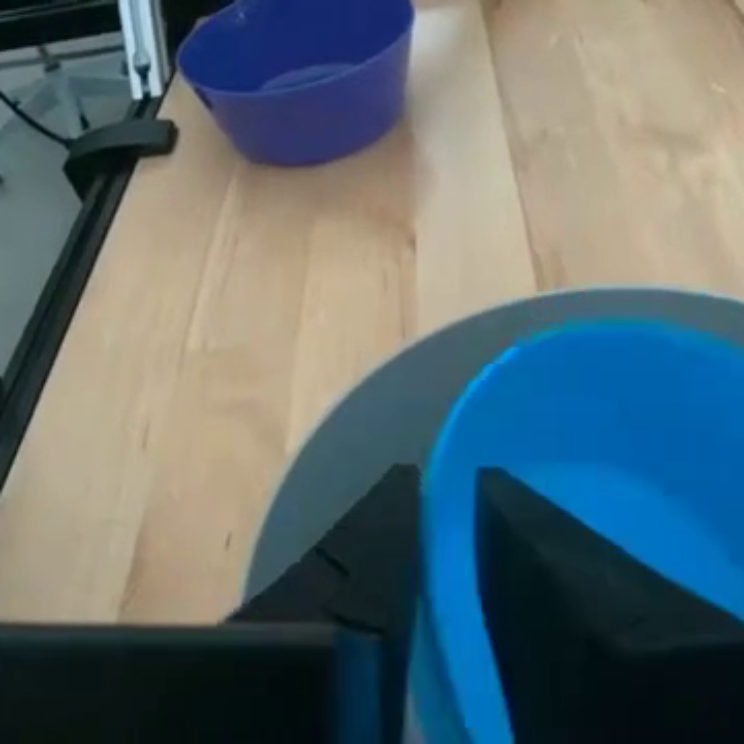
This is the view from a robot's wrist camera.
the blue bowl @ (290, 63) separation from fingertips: 13.6 in
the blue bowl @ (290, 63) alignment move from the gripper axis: left: 2.7 in and up: 3.5 in
